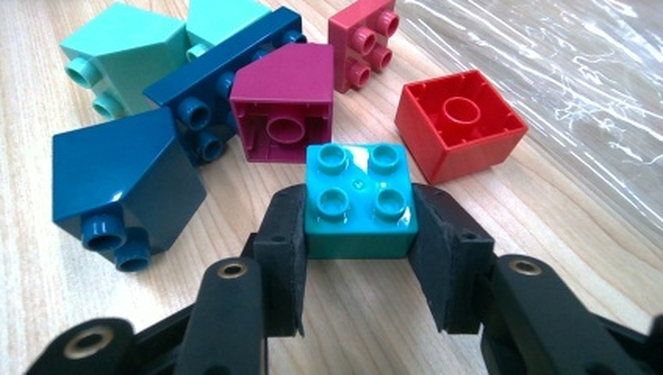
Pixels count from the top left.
Input: Work out how far the teal block seen at x=360, y=202 is from the camera's viewpoint. In centimetres, please. Answer in JSON.
Output: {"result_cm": 9}
Input: Can you estimate how far the teal block seen at x=360, y=202 is from the surface at x=172, y=41? In centimetres, please. Answer in JSON.
Output: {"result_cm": 9}
Input: How far apart are the surface at x=518, y=280 and the surface at x=573, y=233 in real space, point to point? In centimetres, please. Answer in JSON.
Output: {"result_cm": 8}
Input: Taking 6 cm as the threshold, is the surface at x=344, y=96 beyond it from the camera? Answer in JSON.
Output: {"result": true}
